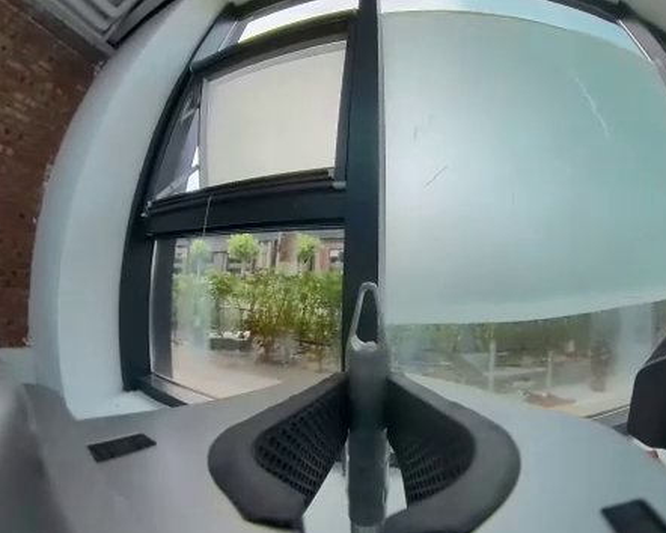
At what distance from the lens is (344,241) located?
1.658 feet

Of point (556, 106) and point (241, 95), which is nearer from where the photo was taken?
point (556, 106)

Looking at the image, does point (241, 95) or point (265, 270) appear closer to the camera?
point (265, 270)

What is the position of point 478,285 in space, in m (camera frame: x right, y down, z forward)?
(0.370, 0.050, 0.513)

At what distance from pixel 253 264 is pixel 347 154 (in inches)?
17.03

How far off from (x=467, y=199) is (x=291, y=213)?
0.479 m

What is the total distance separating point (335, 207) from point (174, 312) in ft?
2.524

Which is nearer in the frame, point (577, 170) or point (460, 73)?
point (577, 170)

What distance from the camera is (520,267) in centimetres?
48.0

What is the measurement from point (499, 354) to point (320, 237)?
1.939ft

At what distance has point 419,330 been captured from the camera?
0.550 metres

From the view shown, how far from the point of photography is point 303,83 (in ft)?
2.514

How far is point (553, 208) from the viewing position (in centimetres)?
45.7

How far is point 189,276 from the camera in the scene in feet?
2.677

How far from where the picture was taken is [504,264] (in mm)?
496

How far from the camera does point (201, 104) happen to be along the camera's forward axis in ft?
3.116

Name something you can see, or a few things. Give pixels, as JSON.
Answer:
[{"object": "window", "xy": [268, 285]}]

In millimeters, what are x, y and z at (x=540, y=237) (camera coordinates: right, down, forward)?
(556, -80, 467)
